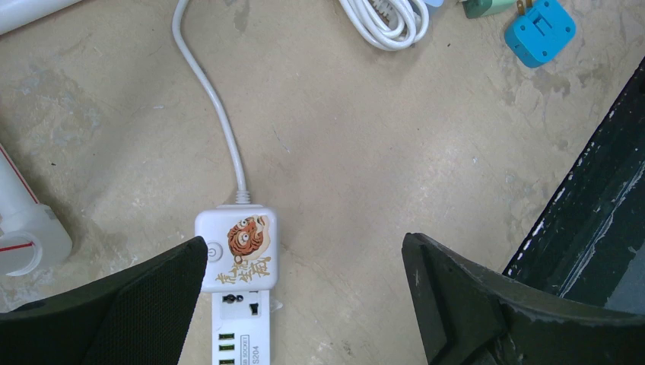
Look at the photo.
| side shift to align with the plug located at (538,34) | 23 cm right |
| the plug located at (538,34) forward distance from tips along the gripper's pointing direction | 27 cm |
